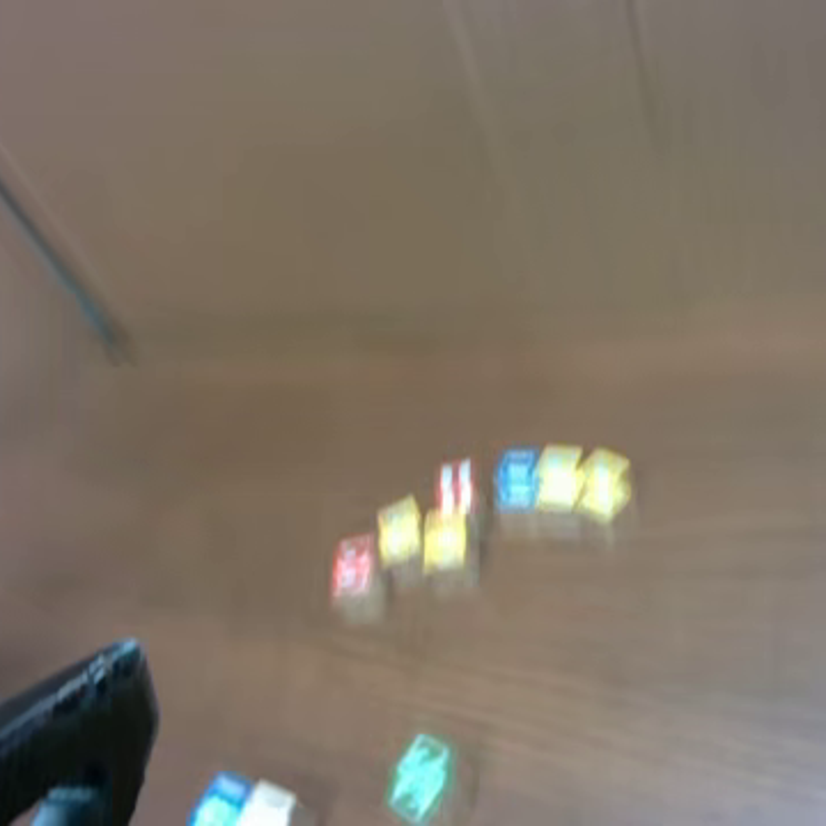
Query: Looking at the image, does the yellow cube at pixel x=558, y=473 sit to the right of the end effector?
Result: yes
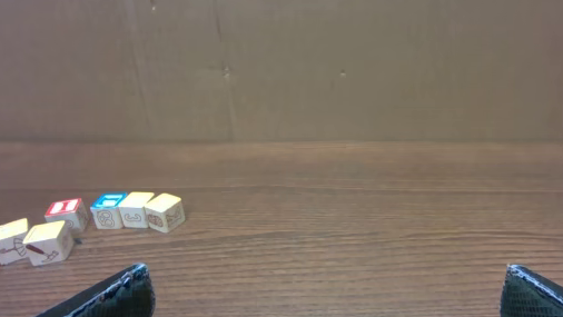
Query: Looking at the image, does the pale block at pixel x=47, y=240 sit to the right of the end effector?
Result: no
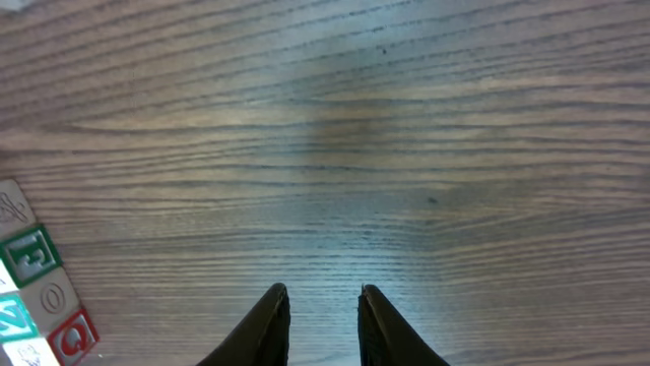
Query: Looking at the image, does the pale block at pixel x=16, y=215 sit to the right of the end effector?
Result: no
